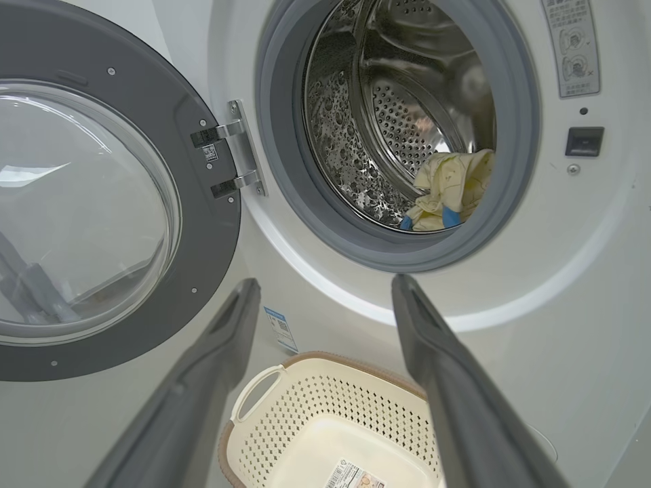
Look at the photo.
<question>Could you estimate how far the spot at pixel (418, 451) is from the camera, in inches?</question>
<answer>About 19.4 inches.</answer>
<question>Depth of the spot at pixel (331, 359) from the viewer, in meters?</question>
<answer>About 0.537 meters.</answer>
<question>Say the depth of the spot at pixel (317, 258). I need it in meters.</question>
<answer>About 0.515 meters.</answer>
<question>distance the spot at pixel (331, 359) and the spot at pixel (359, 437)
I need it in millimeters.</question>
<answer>About 146 millimeters.</answer>
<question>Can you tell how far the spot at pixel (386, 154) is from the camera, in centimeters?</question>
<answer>About 62.9 centimeters.</answer>
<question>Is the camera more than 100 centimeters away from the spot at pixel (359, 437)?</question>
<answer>No.</answer>
